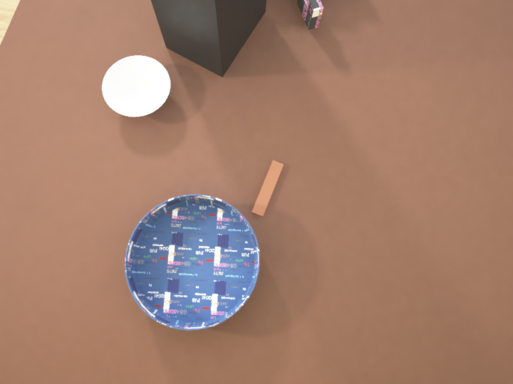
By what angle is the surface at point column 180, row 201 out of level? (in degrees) 84
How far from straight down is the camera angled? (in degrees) 14
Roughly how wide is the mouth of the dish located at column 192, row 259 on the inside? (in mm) 138
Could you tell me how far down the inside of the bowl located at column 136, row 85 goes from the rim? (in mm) 20
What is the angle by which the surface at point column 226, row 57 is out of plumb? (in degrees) 0
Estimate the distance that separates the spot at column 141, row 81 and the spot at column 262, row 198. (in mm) 215
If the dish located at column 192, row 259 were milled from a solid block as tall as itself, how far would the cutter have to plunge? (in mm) 31
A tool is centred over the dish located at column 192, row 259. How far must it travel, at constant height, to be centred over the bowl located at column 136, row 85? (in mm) 221
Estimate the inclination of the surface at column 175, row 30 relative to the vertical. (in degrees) 0
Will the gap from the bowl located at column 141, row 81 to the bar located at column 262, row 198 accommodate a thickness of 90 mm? yes
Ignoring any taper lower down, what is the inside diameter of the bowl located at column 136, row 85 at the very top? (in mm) 78
